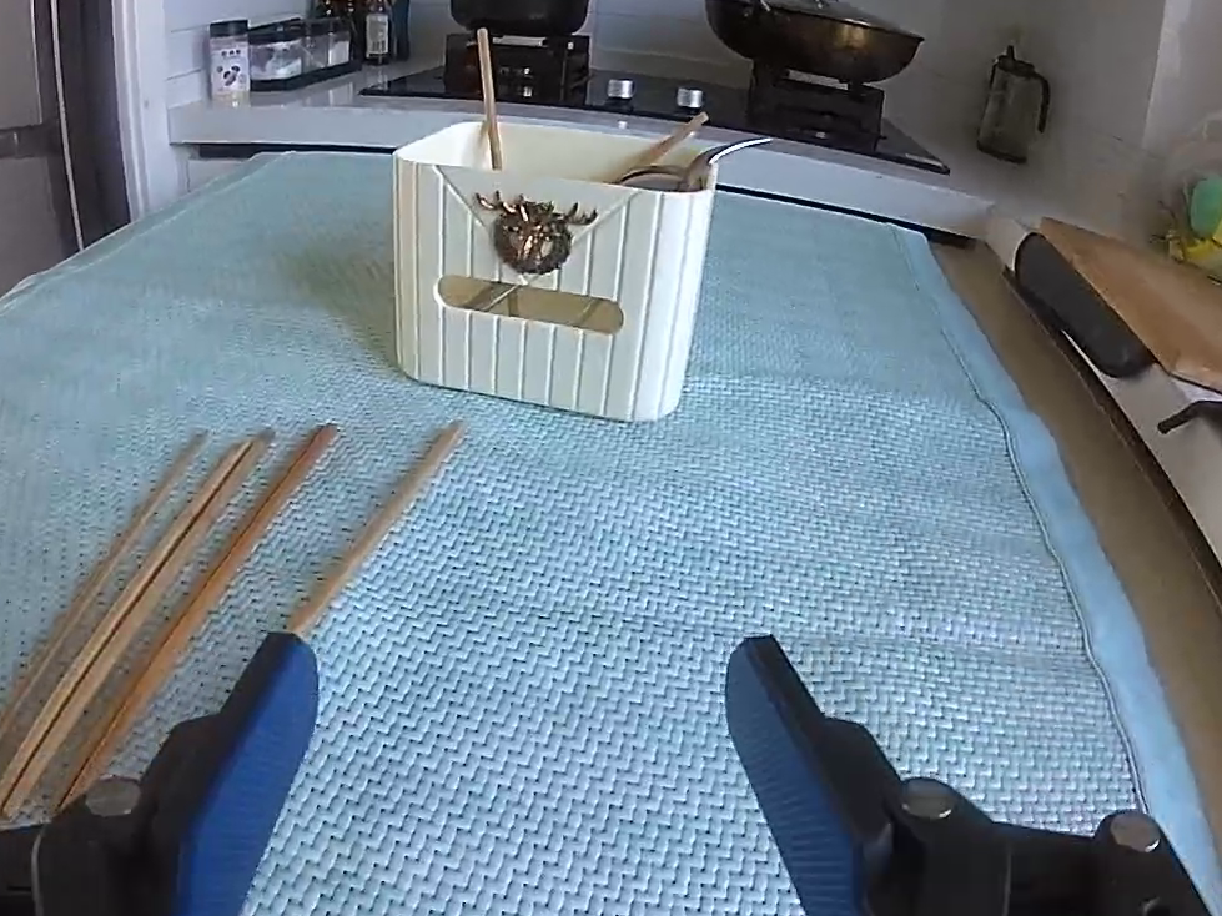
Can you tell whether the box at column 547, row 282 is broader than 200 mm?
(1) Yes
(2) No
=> (2)
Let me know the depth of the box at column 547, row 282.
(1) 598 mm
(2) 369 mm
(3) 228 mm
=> (2)
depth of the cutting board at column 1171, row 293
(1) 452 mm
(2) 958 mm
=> (1)
